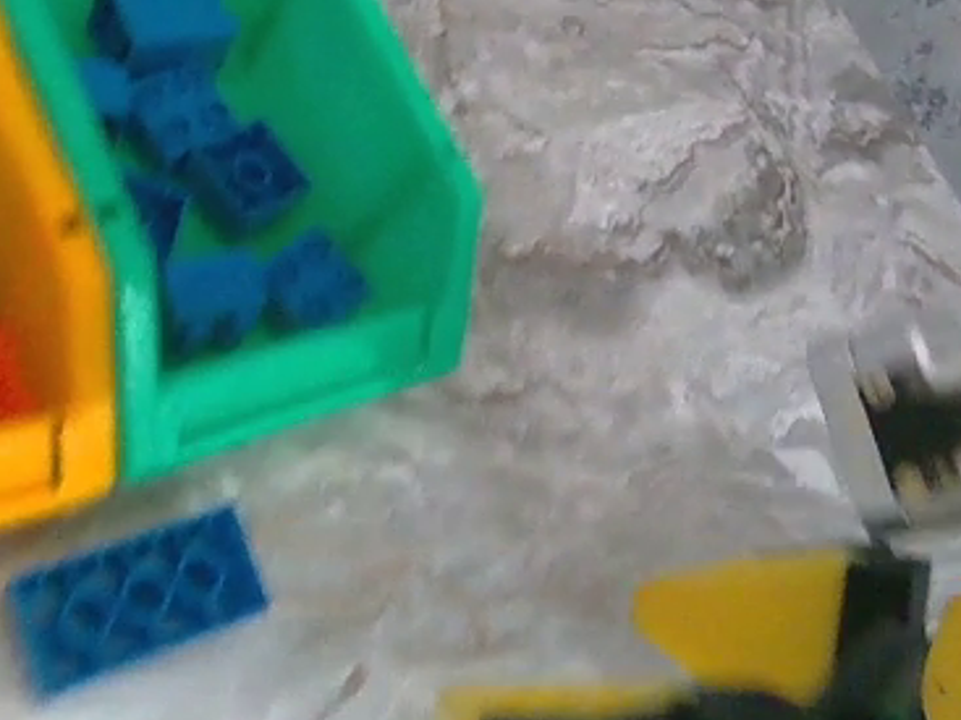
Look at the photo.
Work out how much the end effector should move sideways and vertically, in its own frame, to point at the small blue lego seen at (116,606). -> left 0.079 meters / down 0.127 meters
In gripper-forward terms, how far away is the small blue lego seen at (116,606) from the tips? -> 0.138 meters
